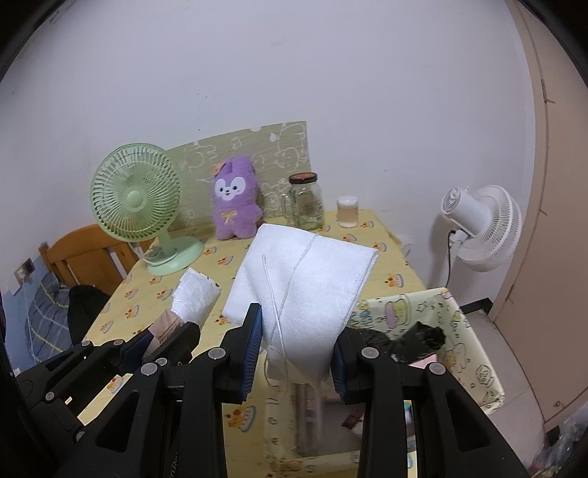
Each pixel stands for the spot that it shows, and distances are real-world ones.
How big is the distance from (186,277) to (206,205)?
1.853 feet

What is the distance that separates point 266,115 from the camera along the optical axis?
0.53 m

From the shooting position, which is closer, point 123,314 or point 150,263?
point 123,314

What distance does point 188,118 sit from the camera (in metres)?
0.52

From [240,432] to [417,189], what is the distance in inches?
30.30

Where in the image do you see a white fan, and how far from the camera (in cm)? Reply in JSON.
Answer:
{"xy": [481, 228], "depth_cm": 49.4}

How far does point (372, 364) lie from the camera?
0.07 m

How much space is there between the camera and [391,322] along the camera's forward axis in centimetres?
22.7

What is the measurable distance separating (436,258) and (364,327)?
2.476 feet

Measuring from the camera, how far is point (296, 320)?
9.9cm

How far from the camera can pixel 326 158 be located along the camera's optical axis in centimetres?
60.1

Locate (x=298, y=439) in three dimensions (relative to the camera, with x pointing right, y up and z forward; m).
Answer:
(0.006, -0.172, 0.158)

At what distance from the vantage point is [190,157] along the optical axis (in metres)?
0.58

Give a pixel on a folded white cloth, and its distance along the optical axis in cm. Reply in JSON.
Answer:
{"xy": [305, 279], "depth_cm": 10.2}

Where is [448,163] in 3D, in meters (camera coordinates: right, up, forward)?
(0.529, 0.302, 0.587)

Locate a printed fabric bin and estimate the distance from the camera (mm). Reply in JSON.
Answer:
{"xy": [459, 331], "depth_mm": 171}

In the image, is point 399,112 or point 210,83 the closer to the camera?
point 210,83

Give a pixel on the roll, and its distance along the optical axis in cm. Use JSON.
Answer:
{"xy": [195, 294], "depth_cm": 15.7}

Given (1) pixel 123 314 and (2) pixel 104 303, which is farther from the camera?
(2) pixel 104 303

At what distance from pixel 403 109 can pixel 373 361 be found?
70.4cm

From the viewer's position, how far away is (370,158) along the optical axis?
0.60 m
